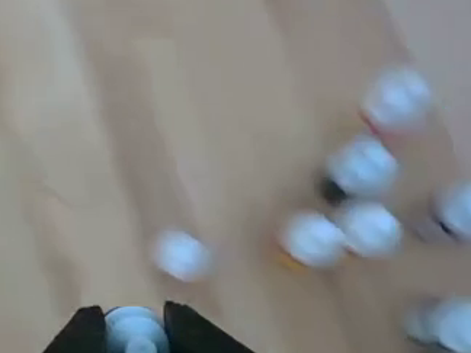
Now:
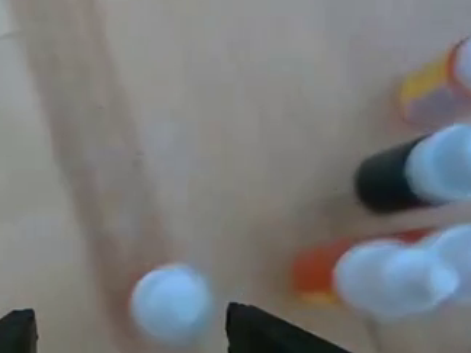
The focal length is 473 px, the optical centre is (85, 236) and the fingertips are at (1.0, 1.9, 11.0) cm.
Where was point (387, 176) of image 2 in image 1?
[325, 177]
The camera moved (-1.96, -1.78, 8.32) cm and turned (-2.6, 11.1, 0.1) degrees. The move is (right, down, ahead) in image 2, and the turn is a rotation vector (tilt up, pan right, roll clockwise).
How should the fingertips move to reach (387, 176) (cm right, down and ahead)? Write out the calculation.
Same point in image 1: (325, 177)
Lens distortion: small
Without the rotation = (325, 177) rotated by (2.6, -11.1, -0.1) degrees = (220, 160)
Shift in x = 220 − 387 = -167 px
Pixels from centre = 220 − 85 = 135 px
Depth = (focal length × move right − pixels from centre × move ahead) ÷ shift = (473 × (-1.96) − 135 × 8.32) ÷ (-167) = (-927.08 − 1123.2) ÷ (-167) = -2050.28 ÷ (-167) = 12.3 cm
Right of the camera ≈ 8.0 cm
Down from the camera ≈ -1.6 cm
From the fingertips = (right, down, depth) − fingertips = (8.0, -1.6, 12.3) − (1.0, 1.9, 11.0) = (7.0, -3.5, 1.3) cm
Between the fingers? no
